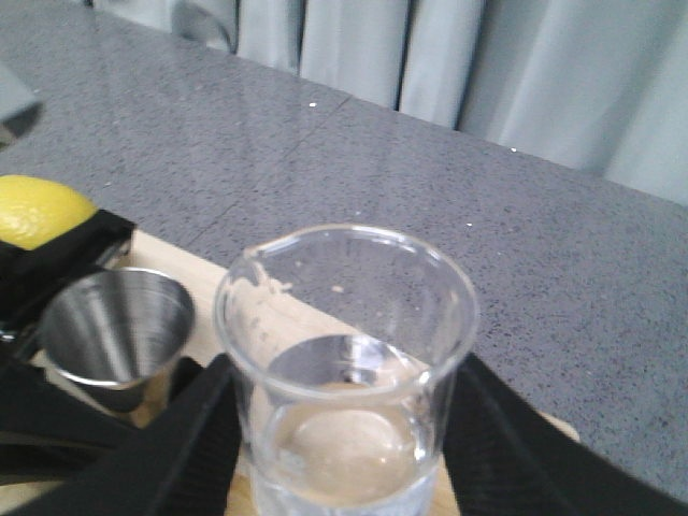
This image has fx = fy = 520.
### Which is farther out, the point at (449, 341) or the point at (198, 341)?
the point at (198, 341)

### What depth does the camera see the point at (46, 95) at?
0.499 meters

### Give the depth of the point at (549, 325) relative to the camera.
0.368 meters

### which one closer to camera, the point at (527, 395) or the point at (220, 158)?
the point at (527, 395)

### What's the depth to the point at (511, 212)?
0.460 meters

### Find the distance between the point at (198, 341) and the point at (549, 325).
0.236 meters

